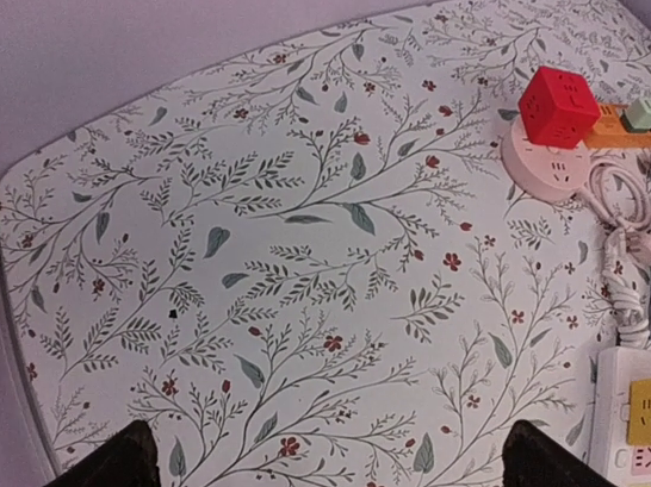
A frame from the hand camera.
If the white power strip slid straight toward the gripper, which way would it move across this image, right or left?
A: right
B: left
Answer:
B
If the photo were flipped vertically, which side would the red cube seen at (559, 105) be on, left or right?
A: left
B: right
Answer:
B
Which side of the image has the white power strip in it, right or left?
A: right
B: left
Answer:
A
